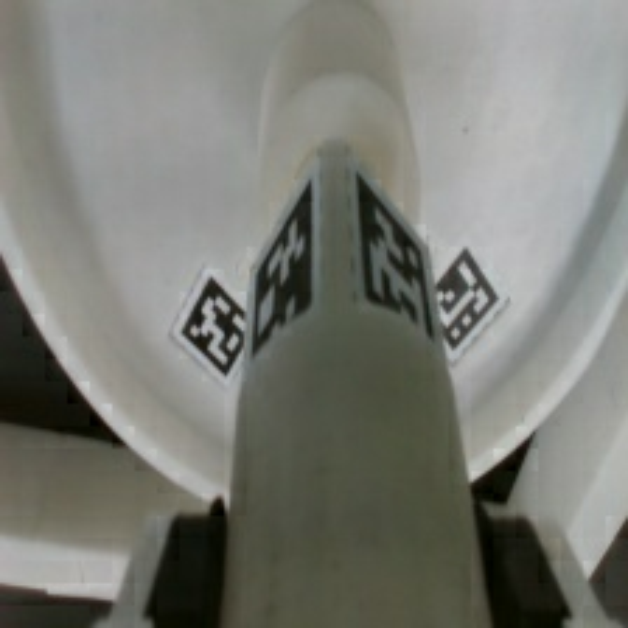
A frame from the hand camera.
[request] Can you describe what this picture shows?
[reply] A close-up of a gripper holding a pale post with black and white square markers, in front of a round white piece with a raised rim and similar markers.
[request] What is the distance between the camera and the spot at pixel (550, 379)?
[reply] Around 16.0 cm
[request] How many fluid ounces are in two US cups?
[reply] Two US cups hold 16 US fluid ounces.
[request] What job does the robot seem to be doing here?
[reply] Assembling white parts
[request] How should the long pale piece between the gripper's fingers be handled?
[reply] Grip it firmly and keep it straight so it doesn't tilt or slip.
